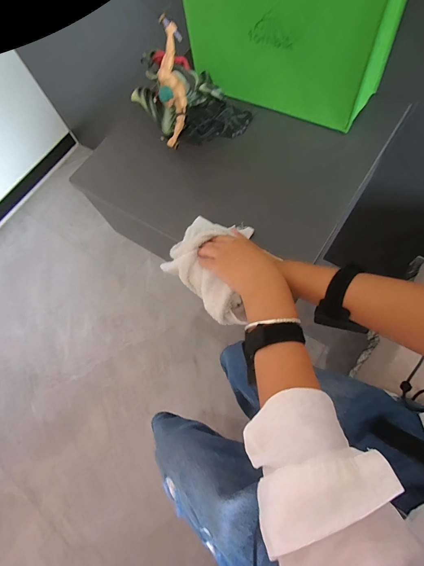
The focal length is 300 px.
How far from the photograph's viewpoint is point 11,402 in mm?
1132

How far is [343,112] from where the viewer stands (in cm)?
53.0

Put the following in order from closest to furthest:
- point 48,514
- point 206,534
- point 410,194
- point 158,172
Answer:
1. point 206,534
2. point 158,172
3. point 410,194
4. point 48,514

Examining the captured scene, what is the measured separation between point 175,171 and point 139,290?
0.720 m

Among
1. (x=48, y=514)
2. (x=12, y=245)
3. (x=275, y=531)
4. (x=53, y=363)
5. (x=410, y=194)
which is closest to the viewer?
(x=275, y=531)

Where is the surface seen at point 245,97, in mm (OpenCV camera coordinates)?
(72, -390, 631)

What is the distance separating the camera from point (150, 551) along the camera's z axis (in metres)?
0.912

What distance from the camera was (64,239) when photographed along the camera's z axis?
1.408 meters

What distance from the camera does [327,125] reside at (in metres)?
0.570

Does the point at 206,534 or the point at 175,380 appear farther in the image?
the point at 175,380

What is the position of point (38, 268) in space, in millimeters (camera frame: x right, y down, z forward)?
(-786, -65, 1356)

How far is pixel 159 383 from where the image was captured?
110.3 centimetres

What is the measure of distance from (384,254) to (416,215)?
160 mm

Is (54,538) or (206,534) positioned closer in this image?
(206,534)

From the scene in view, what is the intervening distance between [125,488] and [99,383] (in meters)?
0.356

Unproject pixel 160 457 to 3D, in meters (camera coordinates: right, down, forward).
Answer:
(-0.098, 0.335, 0.575)

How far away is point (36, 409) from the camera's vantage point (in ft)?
3.657

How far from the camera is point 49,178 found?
148.3 cm

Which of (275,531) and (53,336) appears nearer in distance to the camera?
(275,531)

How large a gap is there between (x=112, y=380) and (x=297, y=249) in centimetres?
87.2

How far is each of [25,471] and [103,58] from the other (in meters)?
1.545

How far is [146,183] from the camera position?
59.9cm

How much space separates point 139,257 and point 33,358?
57.9 cm
